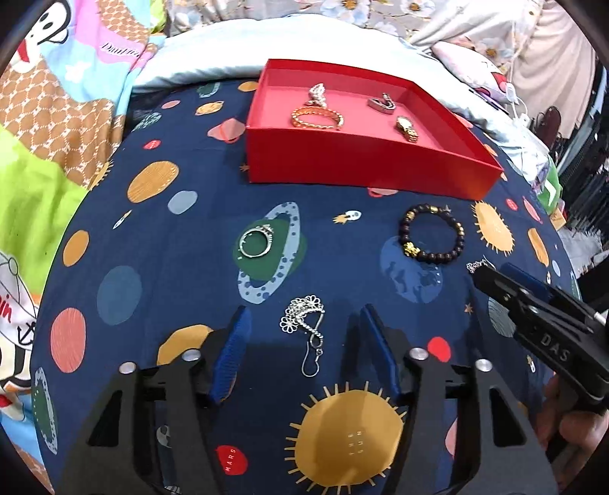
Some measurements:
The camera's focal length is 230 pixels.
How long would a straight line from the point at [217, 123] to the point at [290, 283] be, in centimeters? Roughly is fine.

About 20 centimeters, straight-line.

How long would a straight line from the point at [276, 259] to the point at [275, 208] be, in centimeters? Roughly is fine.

About 4 centimeters, straight-line.

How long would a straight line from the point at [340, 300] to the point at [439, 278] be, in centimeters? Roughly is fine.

About 8 centimeters, straight-line.

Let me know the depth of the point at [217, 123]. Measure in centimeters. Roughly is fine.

Approximately 23 centimeters.

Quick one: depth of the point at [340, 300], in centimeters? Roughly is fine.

It's 13 centimeters away.

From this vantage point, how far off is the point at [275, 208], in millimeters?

About 164 millimeters from the camera.

